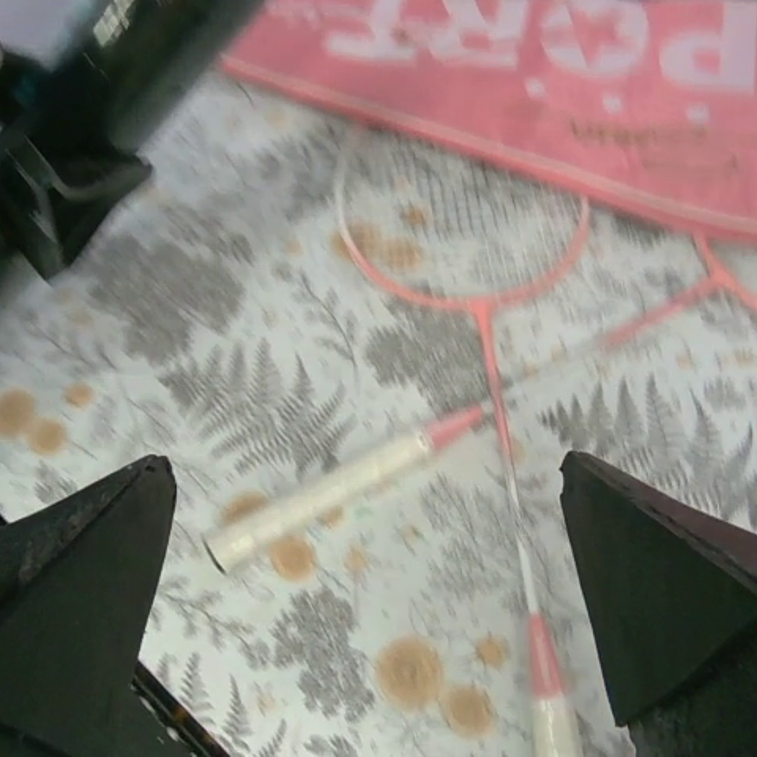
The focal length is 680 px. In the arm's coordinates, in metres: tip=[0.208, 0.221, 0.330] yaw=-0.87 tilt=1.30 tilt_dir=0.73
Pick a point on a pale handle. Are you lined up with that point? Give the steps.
Pale handle: at (243, 536)
Where the gripper would land, going straight down: (427, 618)
Offset right in the picture ~ -0.120 m
Offset up in the picture ~ 0.052 m
Picture right, in the arm's axes = (cos(yaw), sin(yaw)) = (cos(-0.87), sin(-0.87)) = (0.645, -0.764)
Picture up, in the arm's axes = (-sin(yaw), cos(yaw)) = (0.764, 0.645)
Move = offset right * picture right + offset up * picture up = -0.120 * (0.645, -0.764) + 0.052 * (0.764, 0.645) = (-0.038, 0.125) m
Target = tip + move = (0.208, 0.221) + (-0.038, 0.125) = (0.170, 0.346) m
Distance to move = sqrt((-0.038)**2 + 0.125**2) = 0.131 m
Lined up (within 0.02 m)? 0.131 >= 0.02, so no
